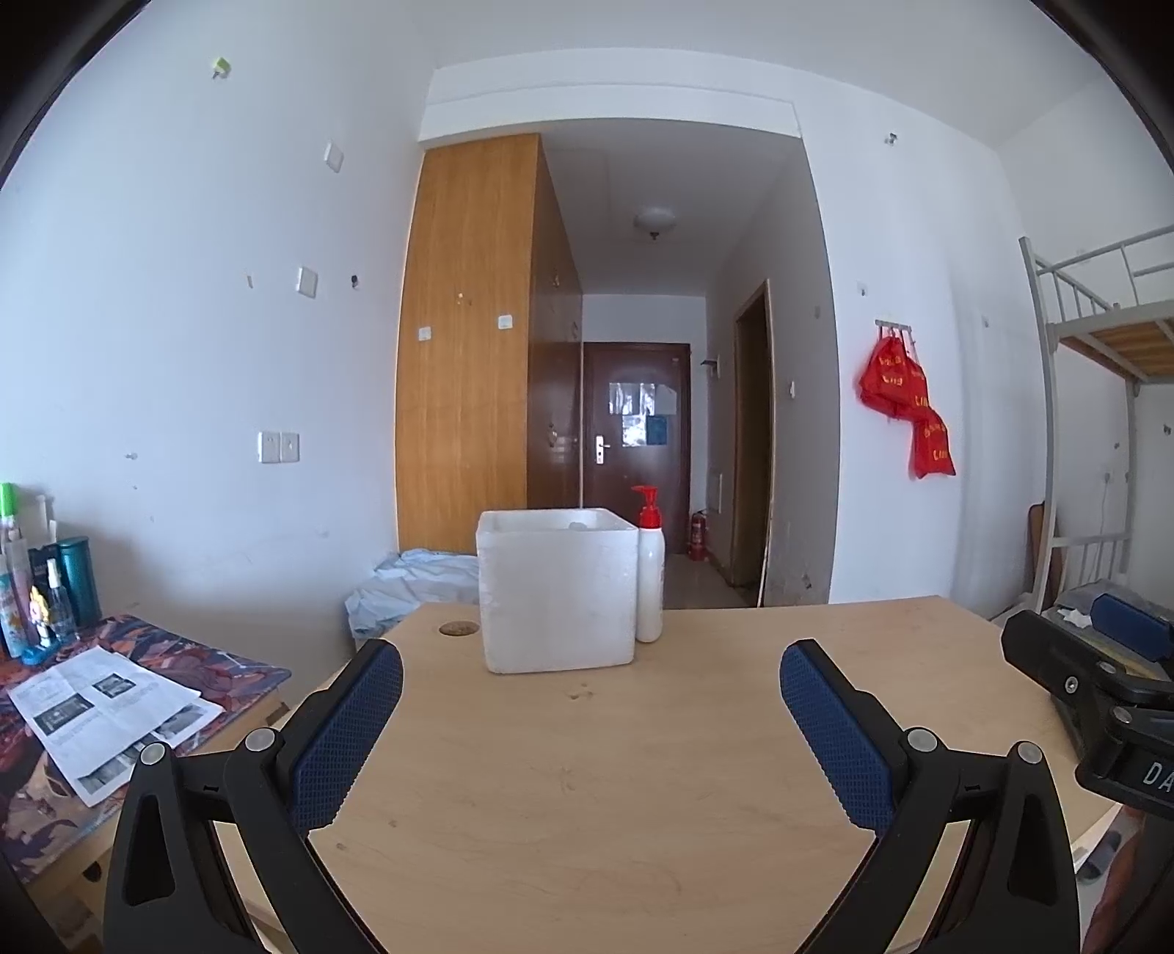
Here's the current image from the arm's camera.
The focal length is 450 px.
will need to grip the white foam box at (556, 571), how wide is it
About 0.169m.
